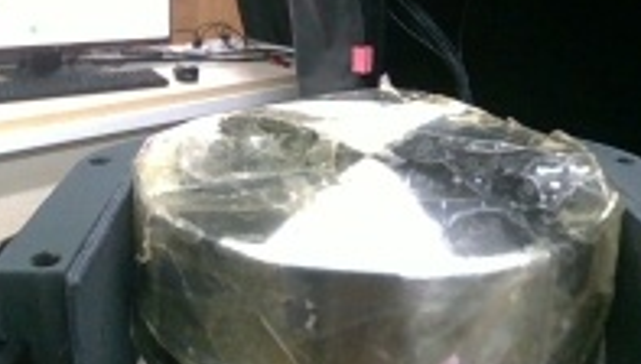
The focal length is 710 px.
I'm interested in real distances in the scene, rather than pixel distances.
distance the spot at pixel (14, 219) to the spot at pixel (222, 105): 53.2 cm.
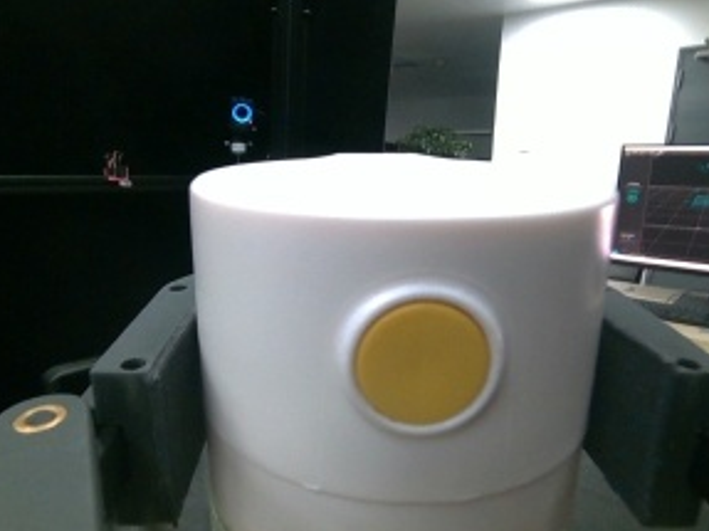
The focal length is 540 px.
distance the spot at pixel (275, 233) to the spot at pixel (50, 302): 147.6 cm.
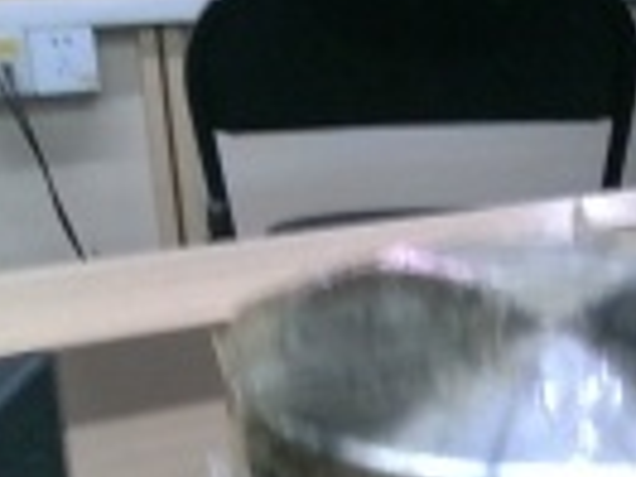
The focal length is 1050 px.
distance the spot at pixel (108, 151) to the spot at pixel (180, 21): 21.4 cm.
